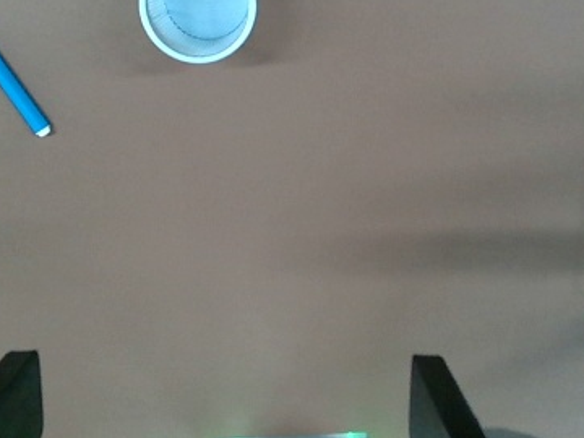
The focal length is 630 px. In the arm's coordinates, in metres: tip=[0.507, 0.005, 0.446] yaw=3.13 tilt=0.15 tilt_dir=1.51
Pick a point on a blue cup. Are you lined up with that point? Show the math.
Blue cup: at (198, 4)
Where the gripper would land: (262, 81)
Offset right in the image ≈ -0.056 m
Offset up in the image ≈ 0.073 m
Image right, in the arm's axes = (cos(yaw), sin(yaw)) = (cos(3.13), sin(3.13)) = (-1.000, 0.012)
Image up, in the arm's axes = (-sin(yaw), cos(yaw)) = (-0.012, -1.000)
Move = offset right · image right + offset up · image up = -0.056 · (-1.000, 0.012) + 0.073 · (-0.012, -1.000) = (0.055, -0.074) m
Goal = tip + move = (0.507, 0.005) + (0.055, -0.074) = (0.562, -0.069) m
Length of the move = √(0.055² + (-0.074)²) = 0.092 m
Lined up (within 0.02 m)? 0.092 ≥ 0.02, so no
